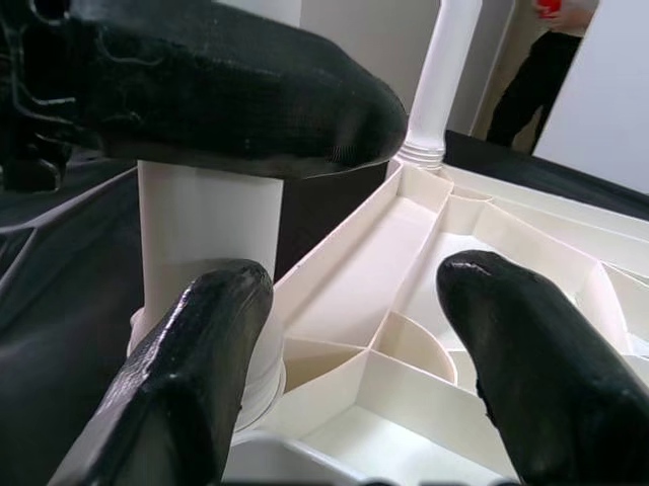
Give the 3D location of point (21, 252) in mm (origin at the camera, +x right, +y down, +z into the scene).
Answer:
(-197, 10, 266)

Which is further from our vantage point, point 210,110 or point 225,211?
point 225,211

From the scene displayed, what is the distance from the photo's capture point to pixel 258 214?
98 mm

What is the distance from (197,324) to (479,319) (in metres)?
0.054

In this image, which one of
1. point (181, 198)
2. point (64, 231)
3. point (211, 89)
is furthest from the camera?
point (64, 231)

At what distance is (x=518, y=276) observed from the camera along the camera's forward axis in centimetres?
7.7

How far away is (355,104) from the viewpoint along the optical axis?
2.90 inches

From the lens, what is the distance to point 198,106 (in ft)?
0.205

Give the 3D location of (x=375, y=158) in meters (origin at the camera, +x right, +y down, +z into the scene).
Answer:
(0.011, -0.017, 0.087)

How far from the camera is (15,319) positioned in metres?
0.216

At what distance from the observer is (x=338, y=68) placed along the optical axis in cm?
7.1

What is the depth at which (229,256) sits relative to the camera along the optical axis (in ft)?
0.326

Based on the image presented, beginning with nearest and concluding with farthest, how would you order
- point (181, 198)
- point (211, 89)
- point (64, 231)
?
point (211, 89), point (181, 198), point (64, 231)

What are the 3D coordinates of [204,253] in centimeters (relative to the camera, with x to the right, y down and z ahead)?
(-2.8, 0.4, 9.7)

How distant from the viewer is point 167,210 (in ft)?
0.297

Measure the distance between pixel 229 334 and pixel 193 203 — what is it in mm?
32

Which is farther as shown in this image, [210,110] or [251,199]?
[251,199]

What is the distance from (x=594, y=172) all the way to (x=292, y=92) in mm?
590

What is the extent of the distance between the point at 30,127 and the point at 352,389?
13.0 cm

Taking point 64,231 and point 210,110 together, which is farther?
point 64,231

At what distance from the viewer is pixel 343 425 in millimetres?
147
